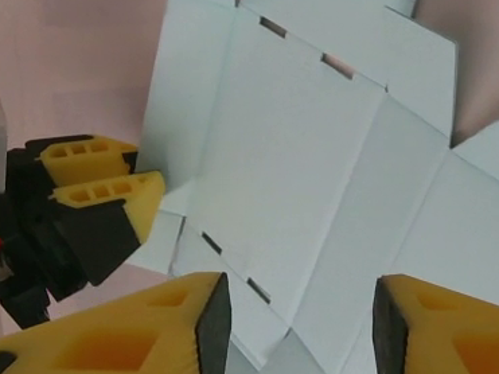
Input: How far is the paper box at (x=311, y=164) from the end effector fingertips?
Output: From the fingertips, the distance to the paper box at (x=311, y=164) comes to 17.4 cm.
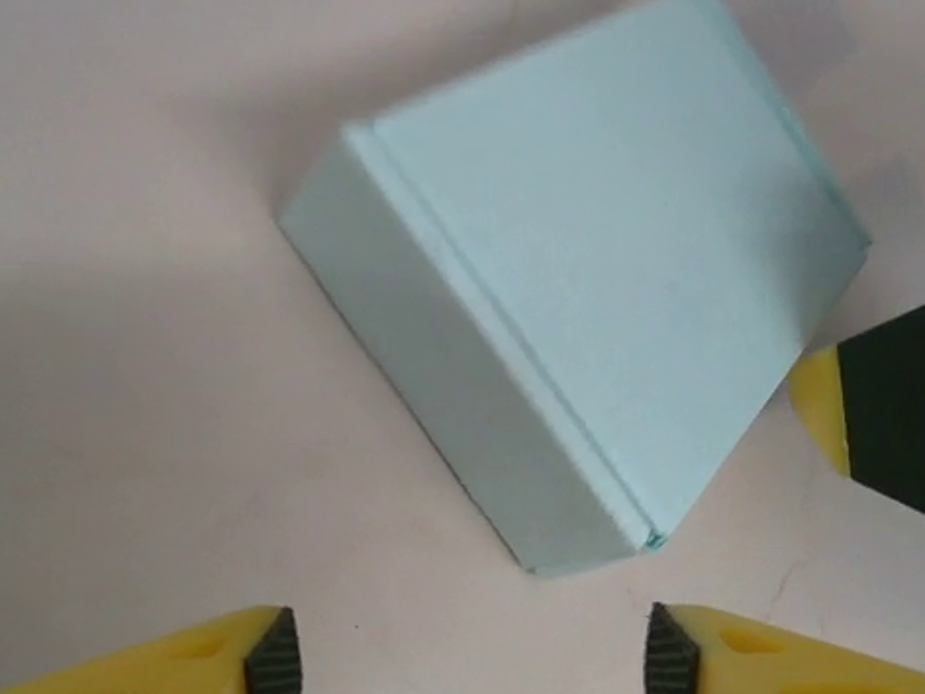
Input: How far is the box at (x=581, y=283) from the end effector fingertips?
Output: From the fingertips, the distance to the box at (x=581, y=283) comes to 9.0 cm.
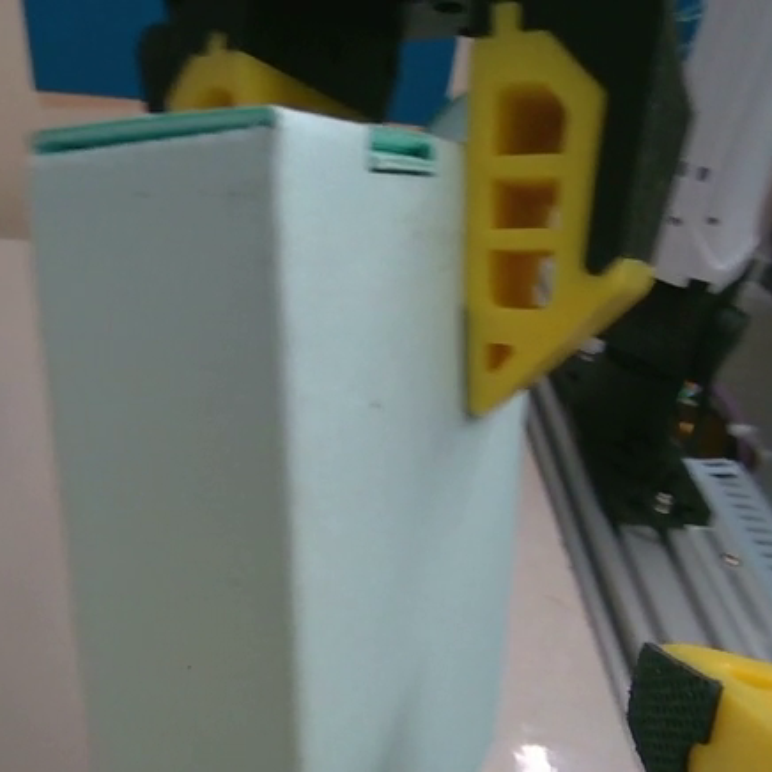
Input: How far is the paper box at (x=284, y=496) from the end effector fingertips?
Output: From the fingertips, the distance to the paper box at (x=284, y=496) comes to 2.9 cm.
